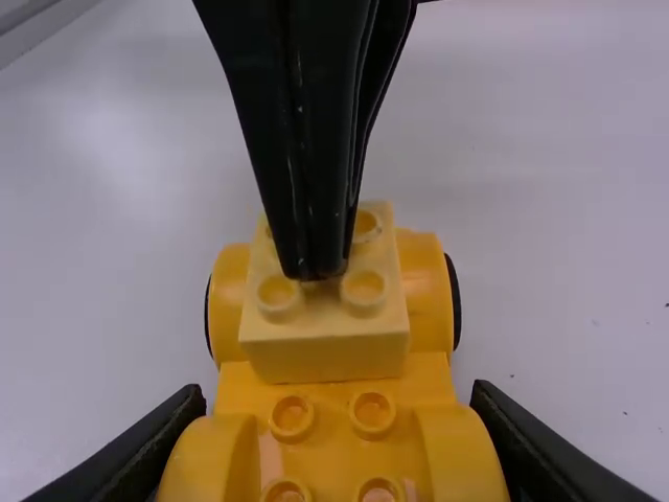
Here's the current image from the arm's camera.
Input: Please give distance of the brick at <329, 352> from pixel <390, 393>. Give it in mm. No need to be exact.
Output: Approx. 17 mm.
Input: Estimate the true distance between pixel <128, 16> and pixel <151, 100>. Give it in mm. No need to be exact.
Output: Approx. 195 mm.
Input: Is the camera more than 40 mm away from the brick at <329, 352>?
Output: Yes.
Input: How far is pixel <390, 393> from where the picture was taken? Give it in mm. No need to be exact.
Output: Approx. 88 mm.
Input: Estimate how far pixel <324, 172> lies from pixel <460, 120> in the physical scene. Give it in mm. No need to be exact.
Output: Approx. 155 mm.
